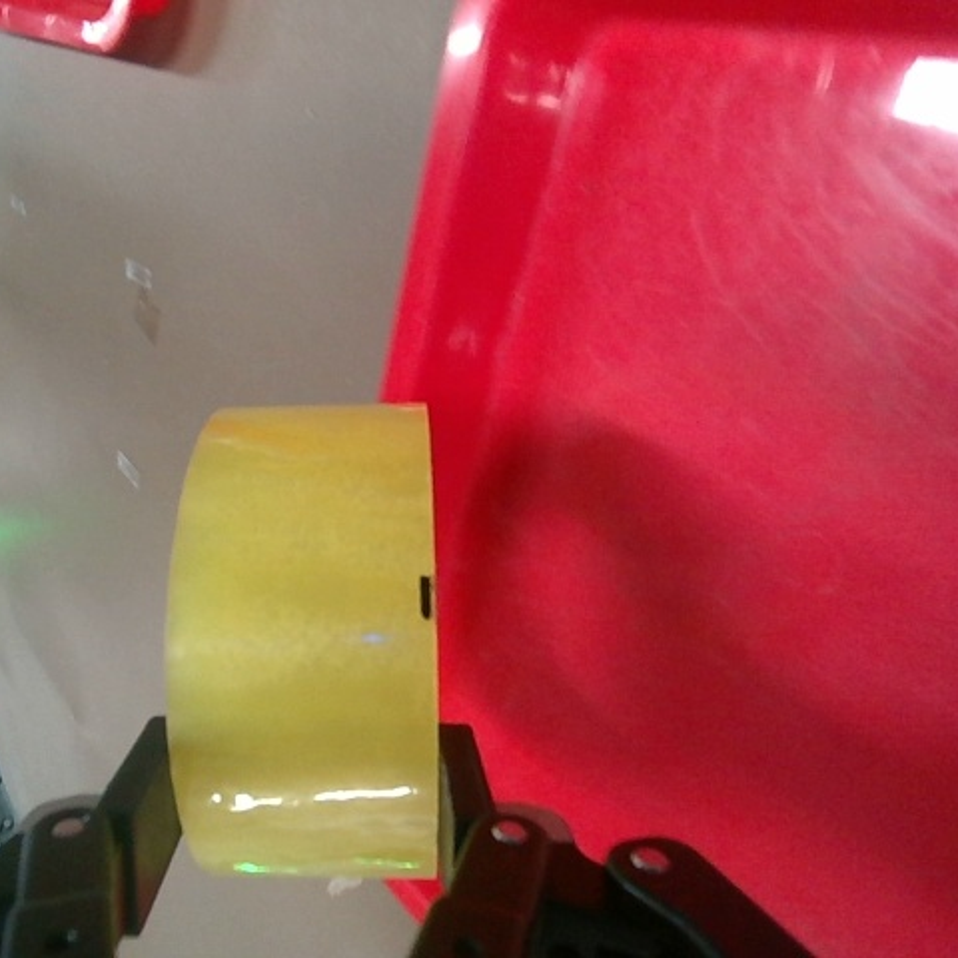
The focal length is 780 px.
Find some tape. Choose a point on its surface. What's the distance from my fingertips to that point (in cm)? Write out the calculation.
Where the fingertips would meet: at (315, 763), depth: about 16.4 cm
Tape: at (304, 597), depth: about 13.6 cm
Forward = object depth - fingertip depth = 13.6 - 16.4 = -2.8 cm
Right of the fingertips: about 0.0 cm
Down from the fingertips: about -3.9 cm
Straight-line distance = sqrt(forward^2 + right^2 + down^2) = sqrt((-2.8)^2 + 0.0^2 + (-3.9)^2) = 4.8 cm
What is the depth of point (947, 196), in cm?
15.7
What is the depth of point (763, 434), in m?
0.194
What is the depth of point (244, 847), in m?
0.139
